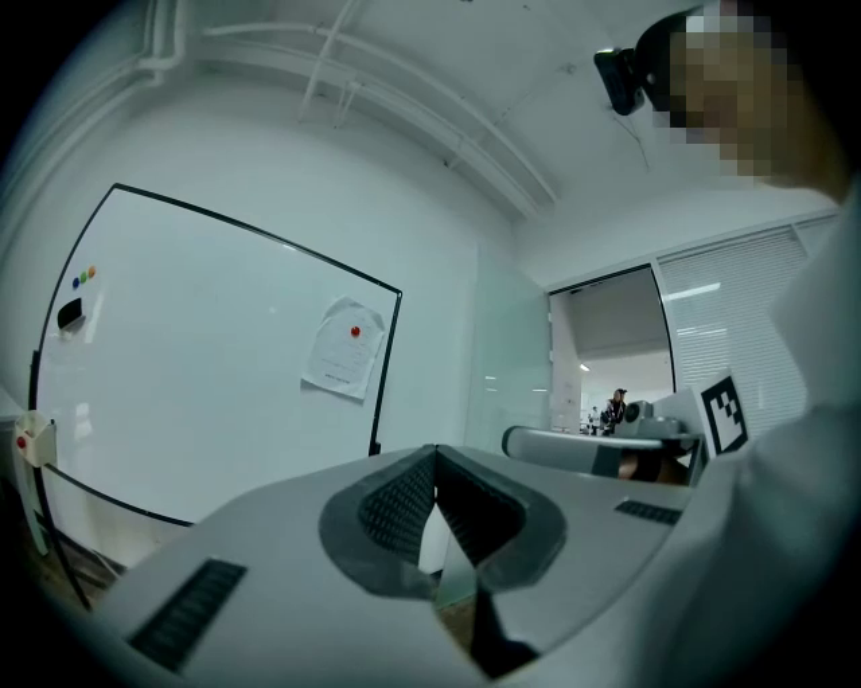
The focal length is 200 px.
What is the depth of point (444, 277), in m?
1.360
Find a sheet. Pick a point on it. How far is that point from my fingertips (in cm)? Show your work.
Where the fingertips would meet: at (445, 436), depth ≈ 11.0 cm
Sheet: at (342, 351), depth ≈ 60.1 cm
Ahead = object depth - fingertip depth = 60.1 - 11.0 = 49.1 cm
Right of the fingertips ≈ -28.6 cm
Down from the fingertips ≈ -2.9 cm
Distance = sqrt(ahead^2 + right^2 + down^2) = sqrt(49.1^2 + (-28.6)^2 + (-2.9)^2) = 56.9 cm
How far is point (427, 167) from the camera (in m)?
1.452
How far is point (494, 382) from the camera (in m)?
1.093
